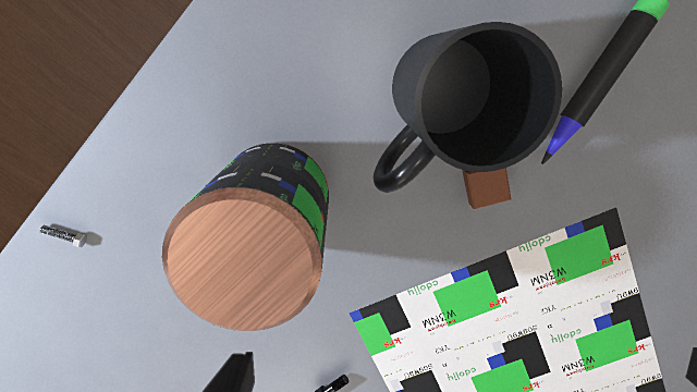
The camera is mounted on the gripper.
Operator: Could you check if the block at [487, 187] is closer to the camera than 0.1 m? (Y/N)
Robot: N
Operator: Is the mug at [472, 100] nearer the camera than the can at [251, 240] is? (Y/N)
Robot: N
Operator: Estimate the camera's range to the bolt at [334, 384].
Robot: 0.341 m
Operator: What depth would a depth sensor at the camera report for the surface at [650, 27]?
Robot: 0.253 m
